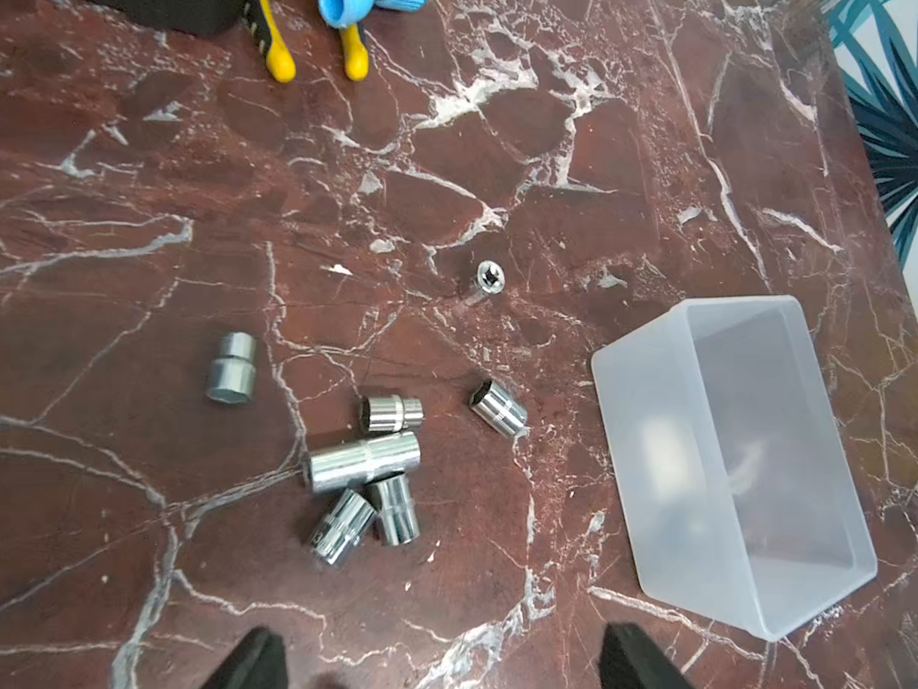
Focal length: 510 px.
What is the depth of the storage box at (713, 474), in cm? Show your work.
True size ≈ 12.6 cm
Edges: (621, 502), (839, 437)
Size in pixels = √((839 - 621)² + (502 - 437)²) = 227 px
Distance = focal length × true size / size in pixels = 510 × 12.6 / 227 = 28.3 cm
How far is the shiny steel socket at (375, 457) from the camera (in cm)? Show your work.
True size ≈ 4.9 cm
Edges: (304, 476), (419, 447)
Size in pixels = √((419 - 304)² + (476 - 447)²) = 119 px
Distance = focal length × true size / size in pixels = 510 × 4.9 / 119 = 21.0 cm
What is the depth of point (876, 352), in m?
0.482
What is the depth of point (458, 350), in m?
0.261
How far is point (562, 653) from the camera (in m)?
0.249
